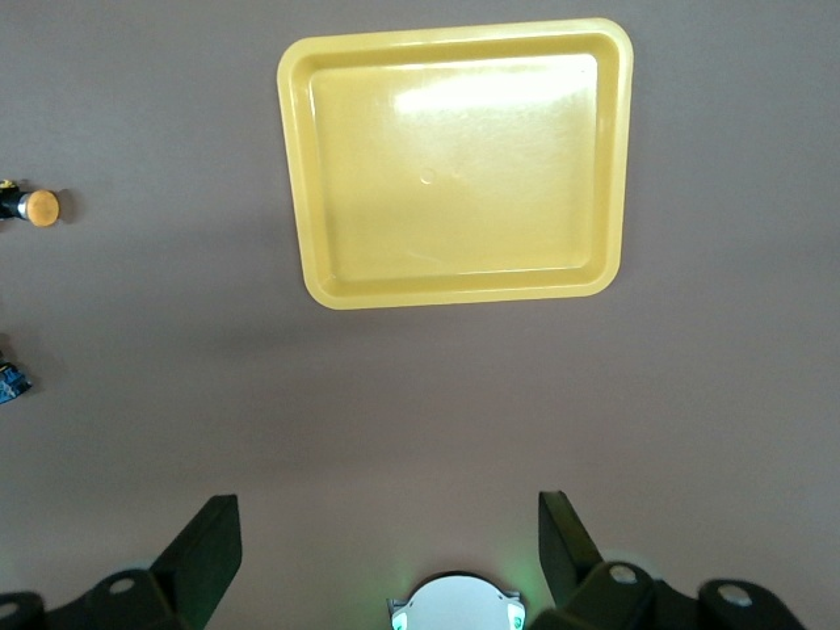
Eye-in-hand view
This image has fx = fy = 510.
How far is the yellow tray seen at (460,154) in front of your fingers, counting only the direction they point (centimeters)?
37.9 cm

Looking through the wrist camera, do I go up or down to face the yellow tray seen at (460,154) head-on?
up

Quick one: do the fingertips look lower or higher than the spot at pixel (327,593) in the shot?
higher

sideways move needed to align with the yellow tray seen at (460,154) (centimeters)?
right: 5.2 cm

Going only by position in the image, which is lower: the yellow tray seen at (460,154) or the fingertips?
the fingertips

